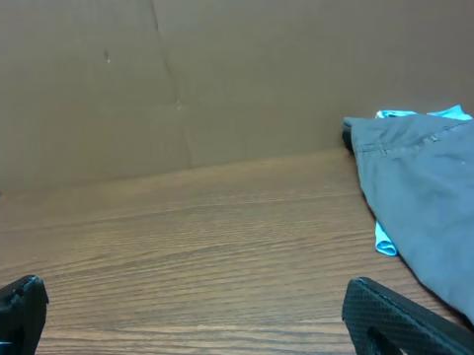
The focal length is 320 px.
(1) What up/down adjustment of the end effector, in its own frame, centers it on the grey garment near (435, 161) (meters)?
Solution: 0.077 m down
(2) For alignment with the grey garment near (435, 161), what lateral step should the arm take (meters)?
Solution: 0.302 m to the right
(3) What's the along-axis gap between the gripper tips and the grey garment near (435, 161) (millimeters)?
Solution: about 302 mm
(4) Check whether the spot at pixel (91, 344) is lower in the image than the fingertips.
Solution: yes
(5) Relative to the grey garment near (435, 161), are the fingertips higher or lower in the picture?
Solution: lower
